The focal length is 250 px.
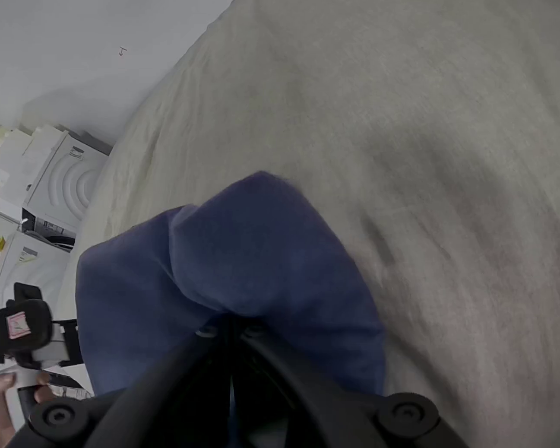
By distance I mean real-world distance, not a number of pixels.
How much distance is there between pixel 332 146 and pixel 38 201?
1321 millimetres

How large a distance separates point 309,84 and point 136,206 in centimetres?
27.0

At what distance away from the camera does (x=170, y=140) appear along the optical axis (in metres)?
0.295

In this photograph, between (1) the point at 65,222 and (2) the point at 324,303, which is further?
(1) the point at 65,222

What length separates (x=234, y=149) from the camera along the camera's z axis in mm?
176

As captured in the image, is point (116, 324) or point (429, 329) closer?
point (429, 329)

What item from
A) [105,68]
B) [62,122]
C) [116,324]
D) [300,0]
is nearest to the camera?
[116,324]

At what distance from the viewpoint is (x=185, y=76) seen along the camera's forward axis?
0.416 metres

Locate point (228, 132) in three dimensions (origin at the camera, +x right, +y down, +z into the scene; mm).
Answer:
(-41, -76, 191)

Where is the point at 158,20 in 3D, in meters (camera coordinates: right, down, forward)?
(-0.492, -0.894, 0.728)

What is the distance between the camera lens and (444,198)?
7.6 centimetres

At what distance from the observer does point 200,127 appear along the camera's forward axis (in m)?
0.238

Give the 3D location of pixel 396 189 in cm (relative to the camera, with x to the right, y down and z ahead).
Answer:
(4.6, -1.2, 8.9)

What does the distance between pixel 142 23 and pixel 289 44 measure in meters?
1.077

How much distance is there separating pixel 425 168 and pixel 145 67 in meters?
1.308

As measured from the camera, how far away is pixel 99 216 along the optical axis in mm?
500

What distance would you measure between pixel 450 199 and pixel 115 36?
133.8 cm

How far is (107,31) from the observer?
69.0 cm

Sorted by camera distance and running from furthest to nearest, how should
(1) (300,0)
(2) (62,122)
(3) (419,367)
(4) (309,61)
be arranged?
(2) (62,122)
(1) (300,0)
(4) (309,61)
(3) (419,367)

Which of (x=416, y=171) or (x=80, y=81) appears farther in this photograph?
(x=80, y=81)

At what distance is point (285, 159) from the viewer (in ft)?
0.445

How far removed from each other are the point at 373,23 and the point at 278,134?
107 mm

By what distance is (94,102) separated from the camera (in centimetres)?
99.0
